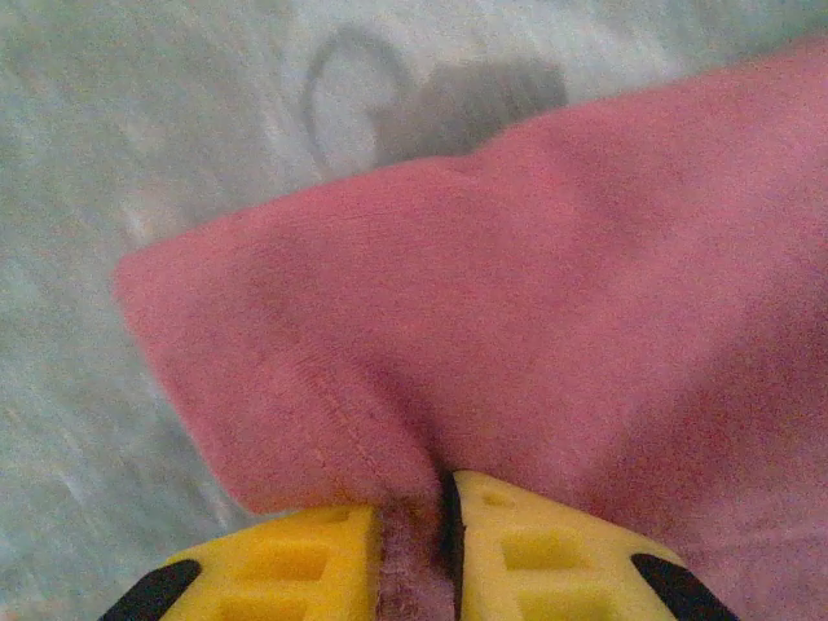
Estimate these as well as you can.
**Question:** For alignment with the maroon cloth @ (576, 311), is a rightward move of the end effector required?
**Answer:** yes

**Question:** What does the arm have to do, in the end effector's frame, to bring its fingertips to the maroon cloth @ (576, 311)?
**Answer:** 2.6 cm right, then 3.6 cm up, then 0.6 cm forward

